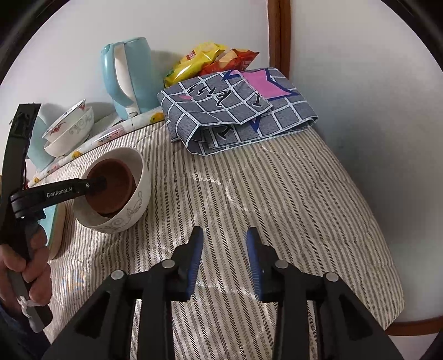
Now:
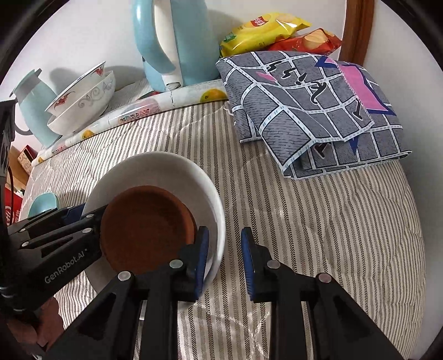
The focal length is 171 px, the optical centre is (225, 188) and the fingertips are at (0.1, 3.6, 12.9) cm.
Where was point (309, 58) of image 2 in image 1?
[217, 76]
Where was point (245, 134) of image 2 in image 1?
[173, 136]
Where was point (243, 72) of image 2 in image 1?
[169, 98]
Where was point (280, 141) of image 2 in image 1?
[183, 131]
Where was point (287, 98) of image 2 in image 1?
[195, 107]
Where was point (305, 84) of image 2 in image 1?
[214, 95]
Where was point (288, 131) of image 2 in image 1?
[187, 125]
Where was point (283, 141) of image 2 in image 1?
[184, 131]
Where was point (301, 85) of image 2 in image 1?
[210, 96]
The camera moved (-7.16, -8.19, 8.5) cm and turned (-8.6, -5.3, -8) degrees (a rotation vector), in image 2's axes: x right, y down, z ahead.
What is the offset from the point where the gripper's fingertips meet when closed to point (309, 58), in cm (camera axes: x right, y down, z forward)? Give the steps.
Match in image 1: (217, 76)
Lens distortion: too large to triangulate
Depth ≈ 16.0 cm
Right of the camera ≈ 11.4 cm
Down from the camera ≈ -17.7 cm
Offset = (right, down, depth) - fingertips = (11.4, -17.7, 16.0) - (0.1, 3.6, 12.9) = (11.3, -21.3, 3.1) cm
Between the fingers? no
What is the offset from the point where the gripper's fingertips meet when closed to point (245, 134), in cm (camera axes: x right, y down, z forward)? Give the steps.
Match in image 1: (173, 136)
Lens distortion: too large to triangulate
Depth ≈ 18.4 cm
Right of the camera ≈ 2.2 cm
Down from the camera ≈ -6.1 cm
Offset = (right, down, depth) - fingertips = (2.2, -6.1, 18.4) - (0.1, 3.6, 12.9) = (2.1, -9.7, 5.5) cm
Between the fingers? no
